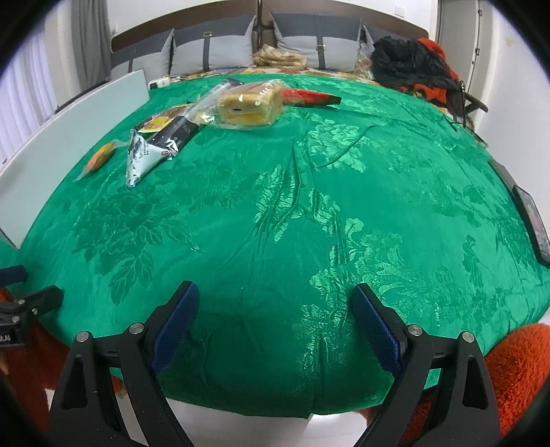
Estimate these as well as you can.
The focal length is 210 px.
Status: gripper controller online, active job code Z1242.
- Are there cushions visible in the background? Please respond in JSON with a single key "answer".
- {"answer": "yes"}
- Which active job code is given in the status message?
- Z1242
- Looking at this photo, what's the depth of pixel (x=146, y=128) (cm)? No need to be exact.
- 25 centimetres.
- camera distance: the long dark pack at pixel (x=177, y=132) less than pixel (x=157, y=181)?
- No.
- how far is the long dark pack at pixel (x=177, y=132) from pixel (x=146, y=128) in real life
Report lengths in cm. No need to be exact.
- 7 centimetres.
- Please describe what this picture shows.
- A table with a shiny green floral covering holds a group of assorted packets towards its far left side, with grey cushions behind it and dark gripper fingers in the foreground.
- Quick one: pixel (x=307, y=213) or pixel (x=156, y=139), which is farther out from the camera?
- Pixel (x=156, y=139).
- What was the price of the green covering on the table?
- The photo cannot show that.
